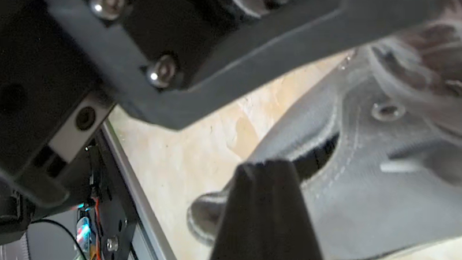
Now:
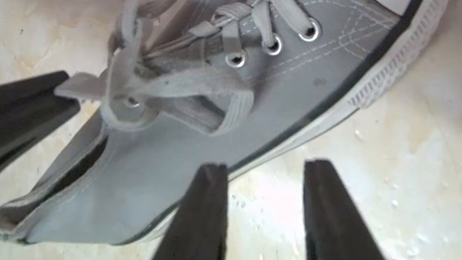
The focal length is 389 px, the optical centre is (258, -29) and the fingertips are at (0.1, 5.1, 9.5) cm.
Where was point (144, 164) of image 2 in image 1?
[383, 199]
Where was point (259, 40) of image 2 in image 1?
out of view
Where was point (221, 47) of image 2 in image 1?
out of view
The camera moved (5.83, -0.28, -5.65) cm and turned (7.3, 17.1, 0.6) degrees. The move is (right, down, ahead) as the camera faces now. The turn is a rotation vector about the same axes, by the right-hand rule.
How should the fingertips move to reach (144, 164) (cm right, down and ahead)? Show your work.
Match in image 1: (383, 199)
Lens distortion: small
With the camera's turn undone = (383, 199) rotated by (-7.3, -17.1, -0.6) degrees = (271, 256)
Disparity in x = 271 - 144 = 127 px
Pixels from centre = 271 - 258 = 13 px
Depth = (focal length · move right - pixels from centre · move ahead) / disparity = (389 · 5.83 - 13 · (-5.65)) / 127 = (2267.87 - (-73.45)) / 127 = 2341.32 / 127 = 18.4 cm
Right of the camera ≈ -5.4 cm
Down from the camera ≈ 8.5 cm
From the fingertips = (right, down, depth) - fingertips = (-5.4, 8.5, 18.4) - (0.1, 5.1, 9.5) = (-5.5, 3.4, 8.9) cm
Would closing now pinch that exact spot? no
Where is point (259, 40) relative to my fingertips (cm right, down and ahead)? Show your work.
Match in image 1: out of view, so can't triangulate
Depth ≈ 16.0 cm
Right of the camera ≈ 0.0 cm
Down from the camera ≈ 2.6 cm
From the fingertips = (right, down, depth) - fingertips = (0.0, 2.6, 16.0) - (0.1, 5.1, 9.5) = (-0.1, -2.5, 6.5) cm
Would closing now pinch that exact spot? no
